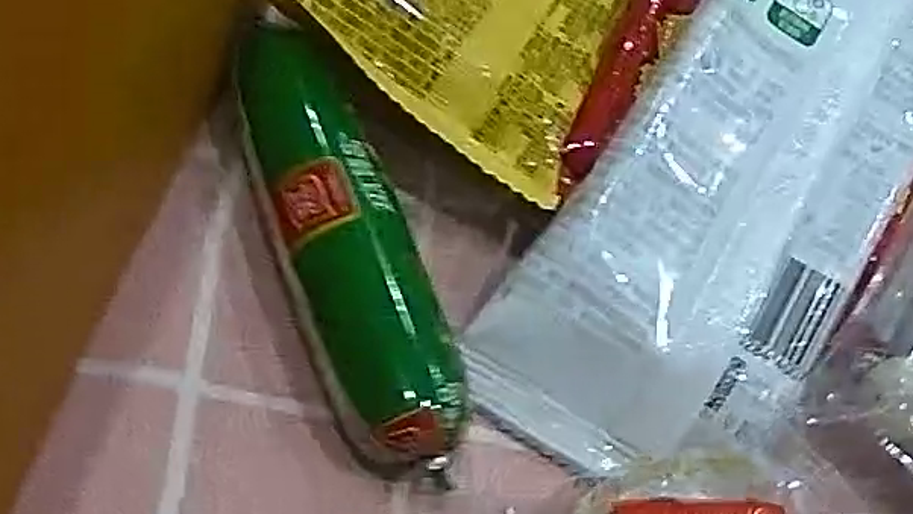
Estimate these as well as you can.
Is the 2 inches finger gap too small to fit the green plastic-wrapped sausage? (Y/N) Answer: N
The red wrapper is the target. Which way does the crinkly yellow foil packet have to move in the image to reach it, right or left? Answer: right
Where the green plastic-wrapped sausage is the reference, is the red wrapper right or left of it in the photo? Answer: right
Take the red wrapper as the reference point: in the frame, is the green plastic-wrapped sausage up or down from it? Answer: down
